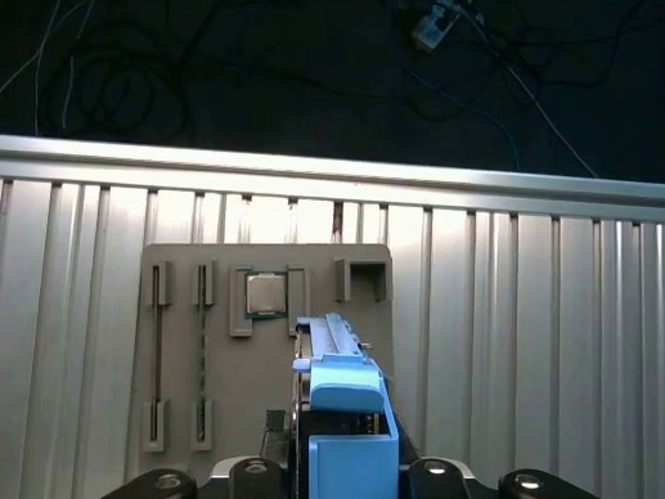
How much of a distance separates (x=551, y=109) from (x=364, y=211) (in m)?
1.16

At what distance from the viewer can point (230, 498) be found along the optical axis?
9.8 centimetres

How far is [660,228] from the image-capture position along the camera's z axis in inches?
19.22

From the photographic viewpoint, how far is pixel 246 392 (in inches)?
16.22

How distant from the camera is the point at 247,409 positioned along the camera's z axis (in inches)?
16.19

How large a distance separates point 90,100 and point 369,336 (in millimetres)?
1115

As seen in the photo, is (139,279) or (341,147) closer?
(139,279)

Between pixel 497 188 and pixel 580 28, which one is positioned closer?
pixel 497 188

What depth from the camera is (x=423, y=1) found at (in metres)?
1.36

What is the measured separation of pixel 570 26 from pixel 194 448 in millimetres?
1497

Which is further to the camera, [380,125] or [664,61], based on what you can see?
[664,61]

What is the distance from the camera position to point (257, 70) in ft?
4.23

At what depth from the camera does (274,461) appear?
0.389 feet

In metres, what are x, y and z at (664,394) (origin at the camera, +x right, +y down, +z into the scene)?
(0.300, 0.131, 0.474)

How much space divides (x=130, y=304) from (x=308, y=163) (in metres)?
0.19

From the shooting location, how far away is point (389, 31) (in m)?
1.34

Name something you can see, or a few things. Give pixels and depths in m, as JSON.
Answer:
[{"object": "square processor chip", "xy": [268, 296], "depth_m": 0.415}, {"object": "disk", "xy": [345, 431], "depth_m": 0.120}]

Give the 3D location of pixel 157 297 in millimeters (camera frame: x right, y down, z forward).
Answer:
(-139, 38, 399)
